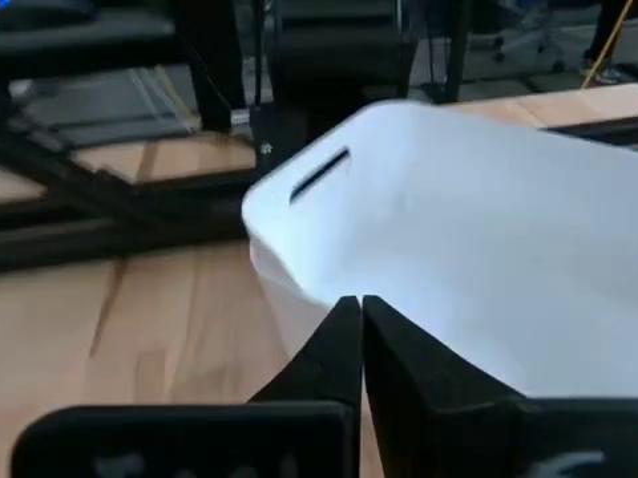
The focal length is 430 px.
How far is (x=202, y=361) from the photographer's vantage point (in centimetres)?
23.6

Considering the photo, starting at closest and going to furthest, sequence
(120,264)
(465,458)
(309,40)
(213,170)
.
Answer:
(465,458)
(309,40)
(120,264)
(213,170)

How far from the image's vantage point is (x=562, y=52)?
272.7 cm

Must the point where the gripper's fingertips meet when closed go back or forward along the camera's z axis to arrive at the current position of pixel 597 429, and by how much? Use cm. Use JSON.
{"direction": "back", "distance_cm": 7.5}

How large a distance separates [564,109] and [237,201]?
346 mm

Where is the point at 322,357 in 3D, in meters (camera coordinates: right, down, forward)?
(0.001, 0.020, 0.071)

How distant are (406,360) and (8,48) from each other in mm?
677

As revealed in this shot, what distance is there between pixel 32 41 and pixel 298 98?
1.642 feet

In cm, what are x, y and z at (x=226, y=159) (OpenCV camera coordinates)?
(-8.2, -7.0, 38.1)

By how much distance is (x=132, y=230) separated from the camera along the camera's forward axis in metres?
0.306

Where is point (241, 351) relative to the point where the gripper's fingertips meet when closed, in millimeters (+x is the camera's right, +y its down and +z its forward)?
(-55, 44, 132)

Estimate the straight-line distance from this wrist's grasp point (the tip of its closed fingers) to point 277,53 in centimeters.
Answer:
16.5

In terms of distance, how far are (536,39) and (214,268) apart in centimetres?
312.6

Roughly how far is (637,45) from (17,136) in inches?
152.10

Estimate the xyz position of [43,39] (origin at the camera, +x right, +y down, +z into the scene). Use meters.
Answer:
(-0.355, -0.258, 0.552)

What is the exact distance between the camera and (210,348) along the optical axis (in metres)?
0.243

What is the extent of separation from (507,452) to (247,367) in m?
0.209

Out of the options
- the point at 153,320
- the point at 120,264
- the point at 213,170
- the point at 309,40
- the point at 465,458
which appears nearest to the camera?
the point at 465,458

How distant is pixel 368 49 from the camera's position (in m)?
0.219

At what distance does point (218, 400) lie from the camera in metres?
0.218

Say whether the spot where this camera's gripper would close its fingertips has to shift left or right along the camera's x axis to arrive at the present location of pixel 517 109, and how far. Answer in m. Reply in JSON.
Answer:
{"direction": "right", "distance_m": 0.194}

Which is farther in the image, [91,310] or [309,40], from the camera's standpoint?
[91,310]

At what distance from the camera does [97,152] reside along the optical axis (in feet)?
1.384

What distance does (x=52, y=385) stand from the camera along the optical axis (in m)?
0.229

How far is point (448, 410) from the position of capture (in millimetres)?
55

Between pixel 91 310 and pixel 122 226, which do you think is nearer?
pixel 91 310

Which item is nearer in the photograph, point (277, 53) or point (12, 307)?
point (277, 53)
